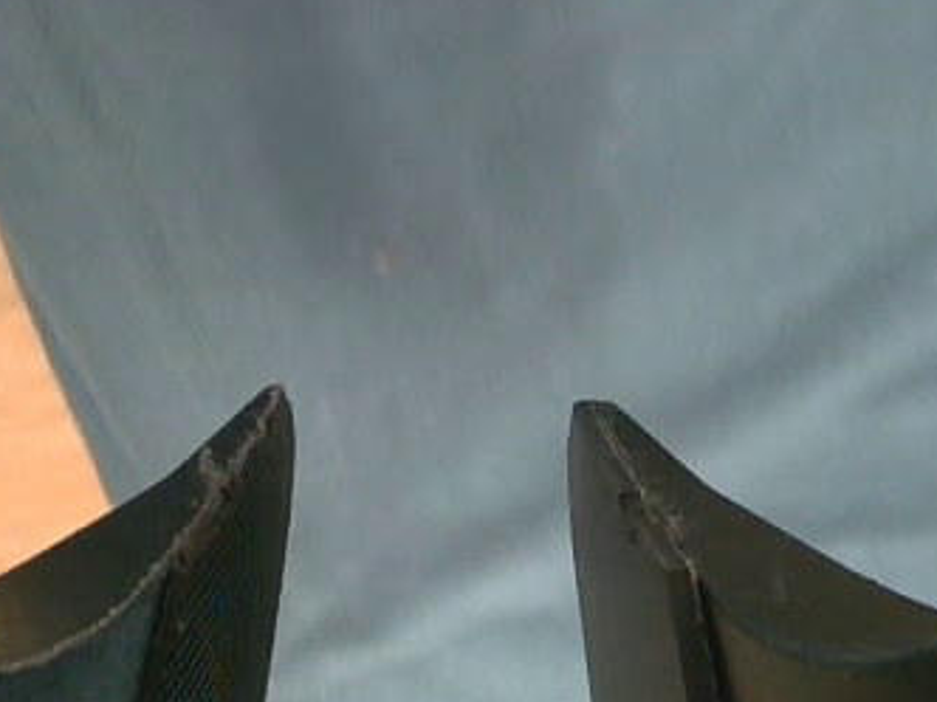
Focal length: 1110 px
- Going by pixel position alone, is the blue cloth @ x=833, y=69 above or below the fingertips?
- Above
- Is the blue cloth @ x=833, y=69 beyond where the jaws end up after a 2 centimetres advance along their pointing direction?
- Yes
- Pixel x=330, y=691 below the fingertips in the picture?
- Yes
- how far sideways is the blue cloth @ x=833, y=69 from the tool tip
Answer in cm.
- 5.8 centimetres right
